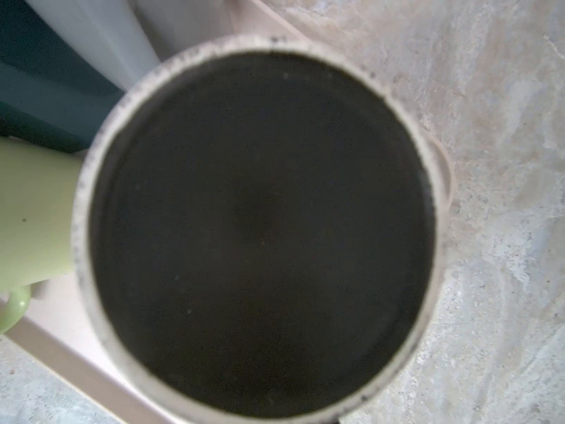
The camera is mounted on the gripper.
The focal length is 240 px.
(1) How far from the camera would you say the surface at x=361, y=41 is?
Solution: 0.170 m.
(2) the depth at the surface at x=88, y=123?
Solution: 0.150 m.
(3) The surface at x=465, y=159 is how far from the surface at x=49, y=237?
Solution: 0.261 m.
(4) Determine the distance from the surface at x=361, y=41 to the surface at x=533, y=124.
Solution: 0.127 m.
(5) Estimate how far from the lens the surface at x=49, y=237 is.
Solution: 0.125 m.
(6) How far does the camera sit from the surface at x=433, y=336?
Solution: 0.172 m.
